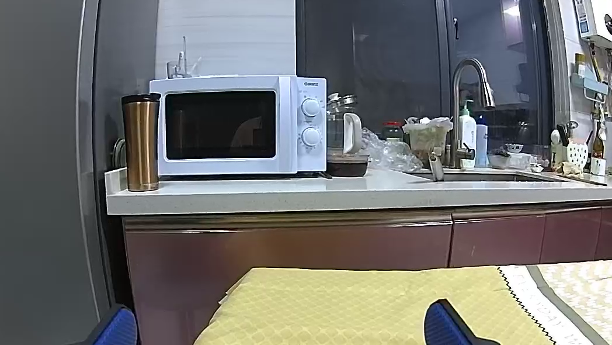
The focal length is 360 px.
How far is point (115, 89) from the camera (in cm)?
73.7
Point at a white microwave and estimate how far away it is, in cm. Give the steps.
Location: (218, 125)
Opposite edges: (237, 76), (239, 174)
Size in the image = sqrt((239 - 237)**2 + (174 - 76)**2) = 98 px
Real size ~ 24.2 cm
Distance from the camera = focal length * real size / size in the image = 360 * 24.2 / 98 = 88.9 cm
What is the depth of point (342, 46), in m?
1.324
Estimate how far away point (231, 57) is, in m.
1.181
